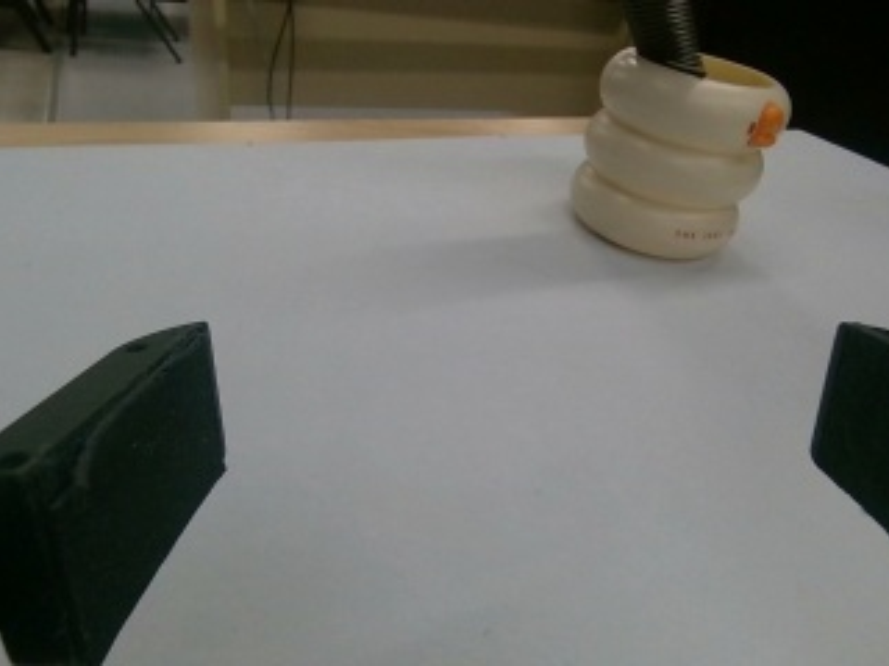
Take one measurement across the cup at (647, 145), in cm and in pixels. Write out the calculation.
Physical size ≈ 10.0 cm
Edges: (586, 129), (760, 177)
Apparent size = √((760 - 586)² + (177 - 129)²) = 180 px
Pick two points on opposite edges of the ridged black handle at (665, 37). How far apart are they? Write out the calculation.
Physical size ≈ 3.2 cm
Edges: (633, 44), (696, 32)
Apparent size = √((696 - 633)² + (44 - 32)²) = 64 px
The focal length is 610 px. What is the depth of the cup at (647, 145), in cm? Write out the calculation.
Depth = focal length · physical size / apparent size = 610 · 10.0 / 180 = 33.9 cm
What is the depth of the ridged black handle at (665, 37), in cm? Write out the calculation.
Depth = focal length · physical size / apparent size = 610 · 3.2 / 64 = 30.5 cm
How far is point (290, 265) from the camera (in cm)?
29.3
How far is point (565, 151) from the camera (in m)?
0.49
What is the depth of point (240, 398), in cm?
21.7
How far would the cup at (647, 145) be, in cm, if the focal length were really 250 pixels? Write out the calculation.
Depth = focal length · physical size / apparent size = 250 · 10.0 / 180 = 13.9 cm
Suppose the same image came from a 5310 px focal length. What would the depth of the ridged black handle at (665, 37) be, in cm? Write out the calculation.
Depth = focal length · physical size / apparent size = 5310 · 3.2 / 64 = 265.5 cm
